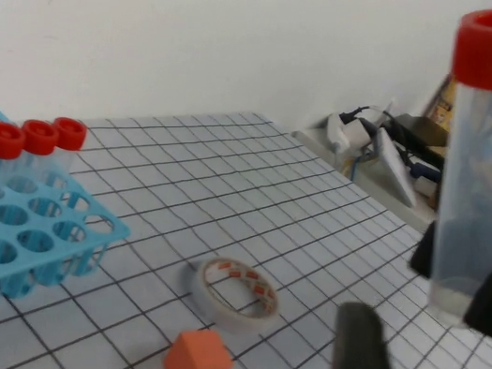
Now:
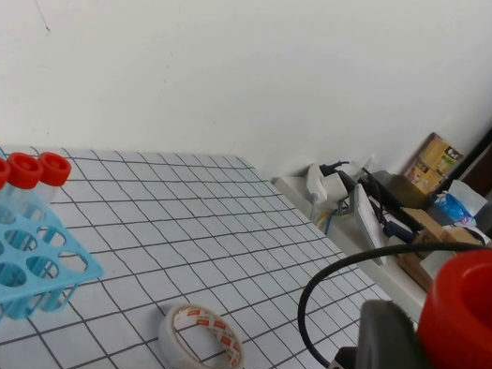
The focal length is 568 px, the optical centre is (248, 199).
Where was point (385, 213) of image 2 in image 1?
[411, 155]
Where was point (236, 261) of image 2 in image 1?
[263, 214]
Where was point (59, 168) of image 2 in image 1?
[74, 131]
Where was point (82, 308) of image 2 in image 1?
[113, 270]
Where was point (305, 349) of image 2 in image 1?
[340, 292]
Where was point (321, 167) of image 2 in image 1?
[341, 115]
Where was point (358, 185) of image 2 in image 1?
[381, 130]
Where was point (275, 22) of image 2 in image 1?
out of view
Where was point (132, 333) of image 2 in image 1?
[165, 290]
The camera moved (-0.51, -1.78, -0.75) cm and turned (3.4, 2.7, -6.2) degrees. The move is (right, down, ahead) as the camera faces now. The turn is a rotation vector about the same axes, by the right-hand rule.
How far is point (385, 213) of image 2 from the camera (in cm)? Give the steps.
Same point in image 1: (411, 155)
Lens distortion: small
Corrected for the turn = (411, 155) rotated by (-3.4, -2.7, 6.2) degrees = (384, 205)
Parallax in y = 205 - 213 = -8 px, too small to triangulate
Depth by eye ~ 145.9 cm
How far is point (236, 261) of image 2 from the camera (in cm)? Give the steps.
Same point in image 1: (263, 214)
Lens distortion: small
Corrected for the turn = (263, 214) rotated by (-3.4, -2.7, 6.2) degrees = (233, 248)
Parallax in y = 248 - 261 = -13 px
Pixels from centre = 248 - 199 = 49 px
Depth = (focal length * move down - pixels from centre * move ahead) / parallax = (568 * (-1.78) - 49 * (-0.75)) / (-13) = (-1011.04 - (-36.75)) / (-13) = -974.29 / (-13) = 74.9 cm
